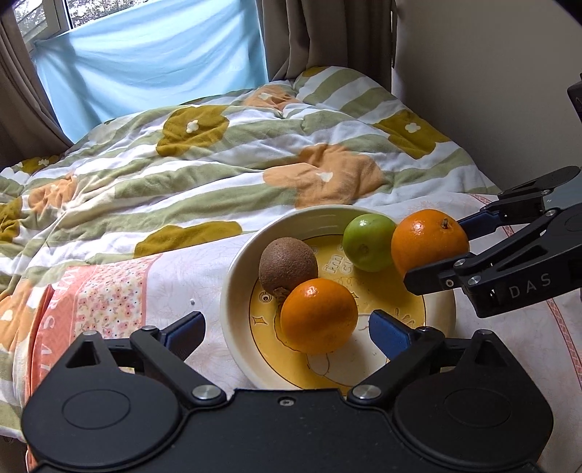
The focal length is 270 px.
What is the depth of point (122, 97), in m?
1.051
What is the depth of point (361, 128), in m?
0.704
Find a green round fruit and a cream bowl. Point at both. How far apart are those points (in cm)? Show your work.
Green round fruit: pixel (367, 242), depth: about 23.2 cm
Cream bowl: pixel (233, 284), depth: about 23.5 cm
Offset in the image plane: about 12.4 cm
Depth offset = 23.5 - 23.2 = 0.3 cm
Distance = sqrt(offset in the image plane^2 + depth offset^2) = sqrt(12.4^2 + 0.3^2) = 12.4 cm
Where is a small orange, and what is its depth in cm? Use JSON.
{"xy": [318, 315], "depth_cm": 18.5}
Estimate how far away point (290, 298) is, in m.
0.197
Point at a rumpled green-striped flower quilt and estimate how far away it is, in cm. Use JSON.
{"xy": [218, 164], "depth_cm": 69.8}
